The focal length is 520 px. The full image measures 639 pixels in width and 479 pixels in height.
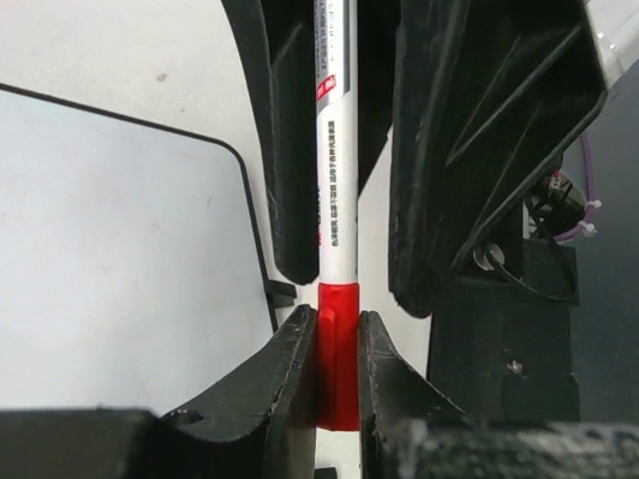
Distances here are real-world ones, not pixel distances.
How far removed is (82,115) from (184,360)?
205 mm

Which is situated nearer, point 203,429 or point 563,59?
point 203,429

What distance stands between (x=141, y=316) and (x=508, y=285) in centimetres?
31.6

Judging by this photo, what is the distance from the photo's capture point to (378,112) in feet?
0.561

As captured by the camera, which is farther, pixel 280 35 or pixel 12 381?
pixel 12 381

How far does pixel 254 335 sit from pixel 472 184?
299 mm

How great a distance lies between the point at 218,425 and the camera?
0.070 meters

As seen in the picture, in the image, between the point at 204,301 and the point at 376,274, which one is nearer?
the point at 204,301

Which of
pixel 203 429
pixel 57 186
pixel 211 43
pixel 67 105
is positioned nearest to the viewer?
pixel 203 429

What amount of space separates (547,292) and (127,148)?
1.259ft

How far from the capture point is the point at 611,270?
484 millimetres

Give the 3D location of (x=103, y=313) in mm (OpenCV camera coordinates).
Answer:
(-137, 48, 341)

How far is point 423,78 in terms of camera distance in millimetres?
111

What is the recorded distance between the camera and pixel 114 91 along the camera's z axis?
566 mm

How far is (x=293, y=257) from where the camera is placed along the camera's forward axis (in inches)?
6.03

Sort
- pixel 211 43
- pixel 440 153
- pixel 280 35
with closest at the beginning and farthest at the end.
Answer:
pixel 440 153, pixel 280 35, pixel 211 43

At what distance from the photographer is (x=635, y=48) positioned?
14.36 inches

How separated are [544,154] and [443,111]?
0.038 meters

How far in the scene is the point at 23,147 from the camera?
37.0 cm

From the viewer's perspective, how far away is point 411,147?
11.5 cm

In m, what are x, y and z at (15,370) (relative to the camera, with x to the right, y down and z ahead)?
(-0.168, 0.073, 0.295)

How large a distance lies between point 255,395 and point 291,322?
0.047m

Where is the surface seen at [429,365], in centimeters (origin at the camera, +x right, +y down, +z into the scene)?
(9.4, 10.7, 43.1)
